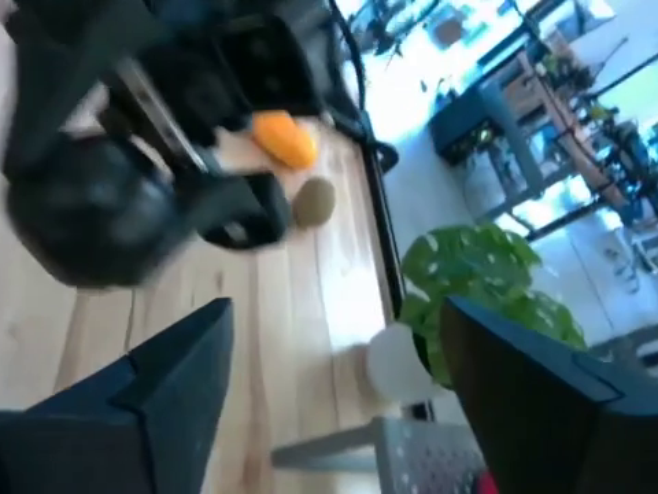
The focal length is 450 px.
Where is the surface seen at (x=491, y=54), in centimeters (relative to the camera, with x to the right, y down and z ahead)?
(139.0, -165.4, 389.0)

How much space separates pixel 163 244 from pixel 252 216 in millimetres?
78

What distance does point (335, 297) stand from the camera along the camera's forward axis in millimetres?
561

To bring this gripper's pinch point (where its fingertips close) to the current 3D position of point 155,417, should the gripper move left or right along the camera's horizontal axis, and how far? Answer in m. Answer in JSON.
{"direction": "left", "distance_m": 0.029}

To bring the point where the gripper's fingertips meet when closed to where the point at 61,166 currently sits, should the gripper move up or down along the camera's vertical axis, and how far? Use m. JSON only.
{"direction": "up", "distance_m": 0.043}

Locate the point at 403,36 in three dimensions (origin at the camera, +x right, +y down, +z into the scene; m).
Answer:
(0.578, -1.637, 3.494)

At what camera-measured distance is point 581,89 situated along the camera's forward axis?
3.682m

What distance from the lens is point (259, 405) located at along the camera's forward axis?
1.343ft

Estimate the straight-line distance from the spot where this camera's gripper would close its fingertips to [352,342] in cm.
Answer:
44.3

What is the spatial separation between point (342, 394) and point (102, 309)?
0.264 m

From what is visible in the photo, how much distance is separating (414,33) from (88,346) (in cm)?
395.3

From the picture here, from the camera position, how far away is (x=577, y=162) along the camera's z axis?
10.973ft

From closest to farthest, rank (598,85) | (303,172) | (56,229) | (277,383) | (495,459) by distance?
(495,459) < (56,229) < (277,383) < (303,172) < (598,85)

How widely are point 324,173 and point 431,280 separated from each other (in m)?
0.308

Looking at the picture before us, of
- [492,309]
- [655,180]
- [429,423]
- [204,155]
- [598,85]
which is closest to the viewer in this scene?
[204,155]

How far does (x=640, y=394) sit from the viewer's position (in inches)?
2.49

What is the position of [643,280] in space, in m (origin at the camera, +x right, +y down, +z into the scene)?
(2.730, 0.292, 4.007)

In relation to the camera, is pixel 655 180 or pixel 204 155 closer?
pixel 204 155

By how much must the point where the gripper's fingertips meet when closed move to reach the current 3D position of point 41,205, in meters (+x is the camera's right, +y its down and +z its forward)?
(-0.093, -0.031, 0.023)

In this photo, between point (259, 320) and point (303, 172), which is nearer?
point (259, 320)

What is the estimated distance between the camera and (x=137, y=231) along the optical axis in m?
0.147

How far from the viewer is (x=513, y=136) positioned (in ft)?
11.497

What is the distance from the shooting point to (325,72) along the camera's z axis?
0.202 m

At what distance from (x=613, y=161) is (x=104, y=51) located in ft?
13.354

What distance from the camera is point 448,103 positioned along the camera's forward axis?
380.5 centimetres

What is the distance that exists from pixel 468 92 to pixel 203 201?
3.902 metres

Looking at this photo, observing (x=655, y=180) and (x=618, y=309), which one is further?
(x=618, y=309)
